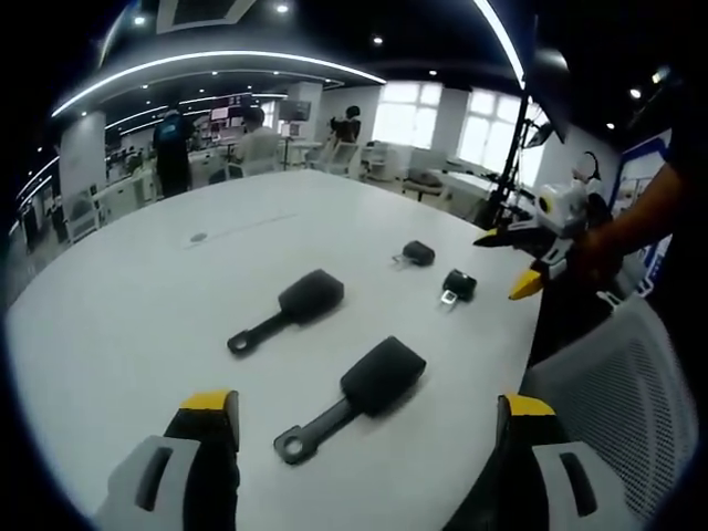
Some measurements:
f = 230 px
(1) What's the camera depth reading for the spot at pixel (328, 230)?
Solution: Approximately 49 cm
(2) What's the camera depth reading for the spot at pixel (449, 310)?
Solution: Approximately 33 cm
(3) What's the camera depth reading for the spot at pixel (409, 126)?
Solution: Approximately 390 cm
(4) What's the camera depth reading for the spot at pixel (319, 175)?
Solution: Approximately 100 cm
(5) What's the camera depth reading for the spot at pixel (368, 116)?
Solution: Approximately 433 cm
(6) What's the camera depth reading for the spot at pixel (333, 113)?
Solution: Approximately 485 cm
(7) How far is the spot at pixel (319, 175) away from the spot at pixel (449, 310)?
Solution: Approximately 94 cm
